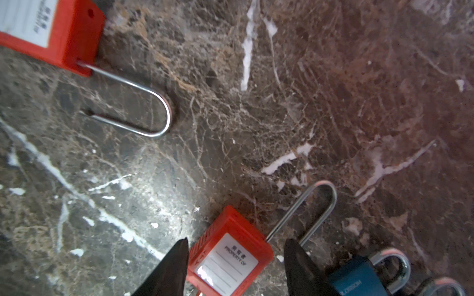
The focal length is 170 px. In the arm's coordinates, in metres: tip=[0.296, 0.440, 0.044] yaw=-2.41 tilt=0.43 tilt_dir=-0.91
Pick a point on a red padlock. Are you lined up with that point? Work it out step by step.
Red padlock: pixel (225, 258)
Going straight down, the gripper lands at: (232, 241)
Gap right in the image ~ -0.005 m
Gap up in the image ~ -0.010 m
Image right, in the arm's axes = (cos(yaw), sin(yaw)) = (cos(-2.41), sin(-2.41)) = (-0.744, -0.668)
Image up, in the arm's axes = (-sin(yaw), cos(yaw)) = (0.668, -0.744)
Move = gap right * image right + gap up * image up = -0.005 * (-0.744, -0.668) + (-0.010) * (0.668, -0.744) = (-0.003, 0.011) m
Target = tip + move = (0.296, 0.440) + (-0.003, 0.011) = (0.293, 0.451) m
Length of the move = sqrt((-0.003)**2 + 0.011**2) = 0.011 m
Lined up (within 0.02 m)? 0.011 < 0.02, so yes
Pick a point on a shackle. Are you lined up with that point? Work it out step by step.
Shackle: pixel (331, 205)
Going straight down, the gripper lands at: (232, 241)
Gap right in the image ~ 0.072 m
Gap up in the image ~ 0.012 m
Image right, in the arm's axes = (cos(yaw), sin(yaw)) = (cos(-2.41), sin(-2.41)) = (-0.744, -0.668)
Image up, in the arm's axes = (-sin(yaw), cos(yaw)) = (0.668, -0.744)
Move = gap right * image right + gap up * image up = 0.072 * (-0.744, -0.668) + 0.012 * (0.668, -0.744) = (-0.046, -0.057) m
Target = tip + move = (0.296, 0.440) + (-0.046, -0.057) = (0.250, 0.383) m
Length of the move = sqrt((-0.046)**2 + (-0.057)**2) = 0.073 m
Lined up (within 0.02 m)? 0.073 >= 0.02, so no
